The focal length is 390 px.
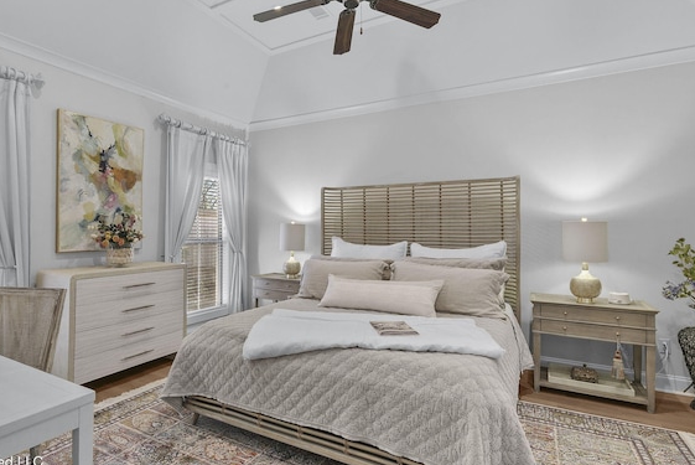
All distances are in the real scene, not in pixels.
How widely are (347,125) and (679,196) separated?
3.05m

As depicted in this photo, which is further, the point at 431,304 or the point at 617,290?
the point at 617,290

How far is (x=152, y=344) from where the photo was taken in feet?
11.3

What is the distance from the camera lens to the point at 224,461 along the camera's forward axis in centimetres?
216

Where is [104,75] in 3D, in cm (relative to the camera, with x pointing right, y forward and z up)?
(-216, 336, 140)

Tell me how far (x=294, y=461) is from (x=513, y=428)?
3.94 ft

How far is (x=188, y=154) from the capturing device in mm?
4182

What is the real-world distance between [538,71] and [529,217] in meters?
1.29

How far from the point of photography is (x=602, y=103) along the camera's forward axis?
339 cm

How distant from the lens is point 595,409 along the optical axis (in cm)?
292

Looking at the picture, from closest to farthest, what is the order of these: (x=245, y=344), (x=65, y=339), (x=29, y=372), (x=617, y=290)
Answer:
(x=29, y=372) → (x=245, y=344) → (x=65, y=339) → (x=617, y=290)

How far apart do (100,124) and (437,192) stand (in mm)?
3194

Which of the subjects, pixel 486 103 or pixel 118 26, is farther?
pixel 486 103

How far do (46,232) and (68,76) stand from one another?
1.30 m

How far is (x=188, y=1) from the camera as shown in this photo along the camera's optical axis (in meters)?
3.24

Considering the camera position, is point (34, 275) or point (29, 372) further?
point (34, 275)

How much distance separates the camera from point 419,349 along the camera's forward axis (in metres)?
2.02

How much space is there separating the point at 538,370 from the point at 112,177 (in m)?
3.97

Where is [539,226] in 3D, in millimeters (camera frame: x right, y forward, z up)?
(1716, 3616, 60)

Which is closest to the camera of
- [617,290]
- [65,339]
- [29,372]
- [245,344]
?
[29,372]

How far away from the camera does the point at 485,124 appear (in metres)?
3.83

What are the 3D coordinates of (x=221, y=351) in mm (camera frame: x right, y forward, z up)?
(-746, 2303, -696)

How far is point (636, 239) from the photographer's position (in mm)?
3311
